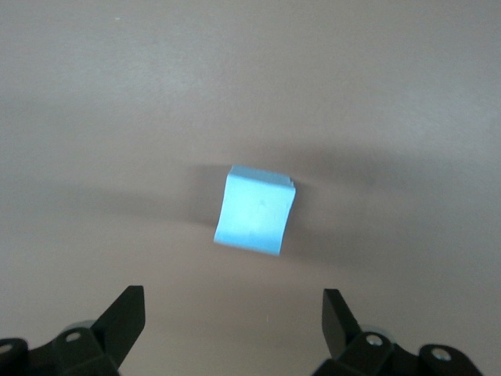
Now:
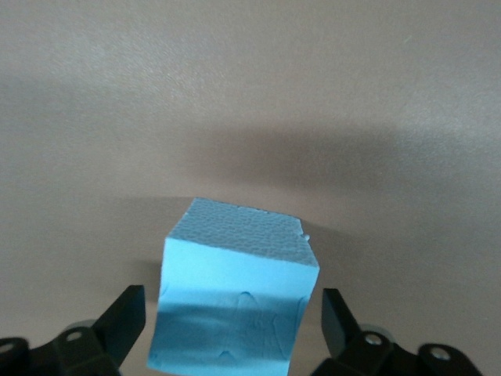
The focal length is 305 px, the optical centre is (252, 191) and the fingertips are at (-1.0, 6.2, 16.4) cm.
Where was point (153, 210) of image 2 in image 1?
[214, 172]
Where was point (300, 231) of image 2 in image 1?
[289, 179]
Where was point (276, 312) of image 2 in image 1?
[275, 211]
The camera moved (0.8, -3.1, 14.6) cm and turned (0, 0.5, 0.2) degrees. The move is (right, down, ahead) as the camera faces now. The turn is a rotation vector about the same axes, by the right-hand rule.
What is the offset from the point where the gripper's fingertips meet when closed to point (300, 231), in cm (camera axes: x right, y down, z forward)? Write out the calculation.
Same point in image 1: (289, 179)
Lens distortion: small
Corrected for the turn = (289, 179) rotated by (0, -0.5, -0.2) degrees = (286, 179)
Parallax in y = 179 - 231 = -52 px
Pixels from centre = 179 - 191 = -12 px
Depth = (focal length · move down - pixels from centre · move ahead) / parallax = (305 · (-3.1) - (-12) · 14.6) / (-52) = (-945.5 - (-175.2)) / (-52) = -770.3 / (-52) = 14.8 cm
Right of the camera = (x - centre x) · depth / focal length = (300 - 252) · 14.8 / 305 = 2.3 cm
Down from the camera = (y - centre y) · depth / focal length = (231 - 191) · 14.8 / 305 = 1.9 cm
From the fingertips = (right, down, depth) - fingertips = (2.3, 1.9, 14.8) - (-1.0, 6.2, 16.4) = (3.3, -4.3, -1.6) cm
Would the fingertips close on that exact spot? no
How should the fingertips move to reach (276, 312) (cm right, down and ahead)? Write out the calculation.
Same point in image 1: (275, 211)
Lens distortion: small
Corrected for the turn = (275, 211) rotated by (0, -0.5, -0.2) degrees = (272, 211)
Parallax in y = 211 - 312 = -101 px
Pixels from centre = 211 - 191 = 20 px
Depth = (focal length · move down - pixels from centre · move ahead) / parallax = (305 · (-3.1) - 20 · 14.6) / (-101) = (-945.5 - 292) / (-101) = -1237.5 / (-101) = 12.3 cm
Right of the camera = (x - centre x) · depth / focal length = (276 - 252) · 12.3 / 305 = 1.0 cm
Down from the camera = (y - centre y) · depth / focal length = (312 - 191) · 12.3 / 305 = 4.9 cm
From the fingertips = (right, down, depth) - fingertips = (1.0, 4.9, 12.3) - (-1.0, 6.2, 16.4) = (2.0, -1.3, -4.1) cm
Would the fingertips close on that exact spot? maybe
